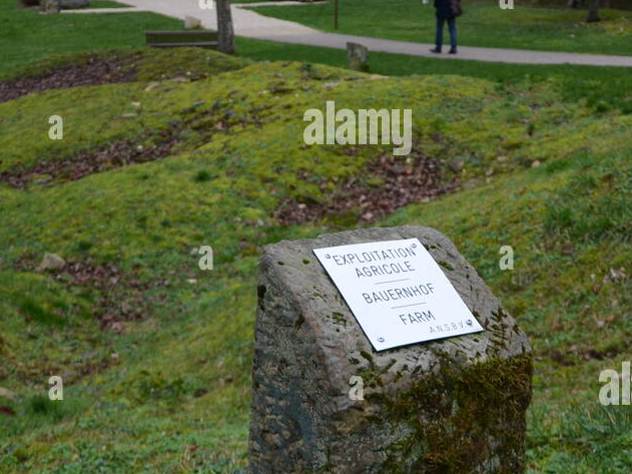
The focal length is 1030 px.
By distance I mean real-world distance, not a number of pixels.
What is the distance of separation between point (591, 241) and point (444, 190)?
502cm

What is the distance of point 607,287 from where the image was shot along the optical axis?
8.63 metres

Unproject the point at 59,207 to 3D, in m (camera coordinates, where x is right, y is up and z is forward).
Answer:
(-3.57, 0.41, 14.49)

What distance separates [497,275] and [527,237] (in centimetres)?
73

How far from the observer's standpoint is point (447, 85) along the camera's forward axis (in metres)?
18.4

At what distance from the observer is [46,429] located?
7927mm

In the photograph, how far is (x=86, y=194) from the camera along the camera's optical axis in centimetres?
1478

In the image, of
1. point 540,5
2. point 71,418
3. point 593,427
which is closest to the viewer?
point 593,427

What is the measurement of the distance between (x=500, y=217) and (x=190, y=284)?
382 cm

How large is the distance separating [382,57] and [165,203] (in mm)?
10325

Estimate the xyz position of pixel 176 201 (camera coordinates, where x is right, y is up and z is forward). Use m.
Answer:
(-1.92, 0.49, 14.27)

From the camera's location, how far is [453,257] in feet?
14.4

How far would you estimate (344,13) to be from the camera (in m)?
39.2

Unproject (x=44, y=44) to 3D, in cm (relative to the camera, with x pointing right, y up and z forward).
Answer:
(-798, 567, 3028)

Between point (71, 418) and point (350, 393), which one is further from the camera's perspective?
point (71, 418)

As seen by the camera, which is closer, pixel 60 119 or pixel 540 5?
pixel 60 119

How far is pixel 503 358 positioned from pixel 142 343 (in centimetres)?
738

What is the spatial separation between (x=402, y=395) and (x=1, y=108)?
1882 centimetres

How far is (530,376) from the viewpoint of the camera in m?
4.04

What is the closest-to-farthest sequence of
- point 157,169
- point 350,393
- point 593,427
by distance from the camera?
point 350,393 < point 593,427 < point 157,169

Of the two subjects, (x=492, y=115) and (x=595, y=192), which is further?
(x=492, y=115)

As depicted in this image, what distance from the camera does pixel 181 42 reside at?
25.4 metres

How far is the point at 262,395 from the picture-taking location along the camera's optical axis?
389cm
